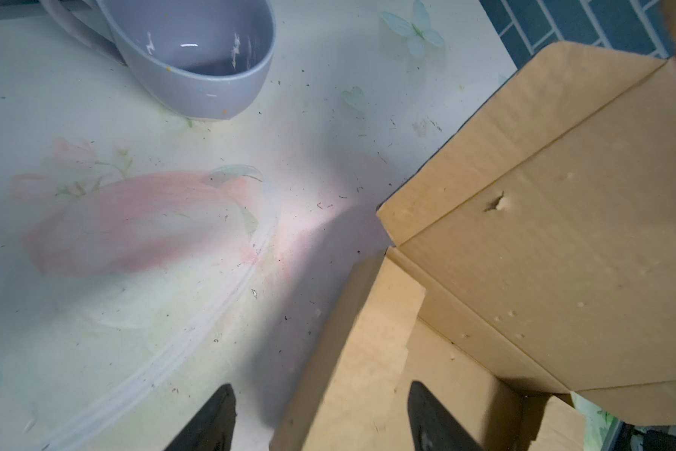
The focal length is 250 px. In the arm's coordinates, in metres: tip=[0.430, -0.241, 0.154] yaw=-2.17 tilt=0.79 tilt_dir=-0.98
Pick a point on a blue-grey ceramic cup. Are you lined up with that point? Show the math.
Blue-grey ceramic cup: at (194, 48)
Spot straight below the gripper: (258, 350)
Error right in the picture ≈ -0.078 m
Error up in the picture ≈ 0.261 m
Picture right, in the arm's axes = (cos(yaw), sin(yaw)) = (cos(-2.17), sin(-2.17)) = (-0.564, -0.826)
Picture up, in the arm's axes = (-sin(yaw), cos(yaw)) = (0.826, -0.564)
Move = error right × picture right + error up × picture up = -0.078 × (-0.564, -0.826) + 0.261 × (0.826, -0.564) = (0.260, -0.083) m
New position = tip + move = (0.430, -0.241) + (0.260, -0.083) = (0.690, -0.324) m
Length of the move = √(0.260² + (-0.083)²) = 0.273 m
Lined up (within 0.02 m)? 0.273 ≥ 0.02, so no
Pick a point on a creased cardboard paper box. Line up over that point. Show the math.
Creased cardboard paper box: at (528, 291)
Spot straight below the gripper: (258, 350)
Error right in the picture ≈ 0.178 m
Error up in the picture ≈ 0.043 m
Picture right, in the arm's axes = (cos(yaw), sin(yaw)) = (cos(-2.17), sin(-2.17)) = (-0.564, -0.826)
Picture up, in the arm's axes = (-sin(yaw), cos(yaw)) = (0.826, -0.564)
Move = error right × picture right + error up × picture up = 0.178 × (-0.564, -0.826) + 0.043 × (0.826, -0.564) = (-0.065, -0.171) m
New position = tip + move = (0.430, -0.241) + (-0.065, -0.171) = (0.365, -0.412) m
Length of the move = √((-0.065)² + (-0.171)²) = 0.183 m
Lined up already (within 0.02 m)? 0.183 ≥ 0.02, so no
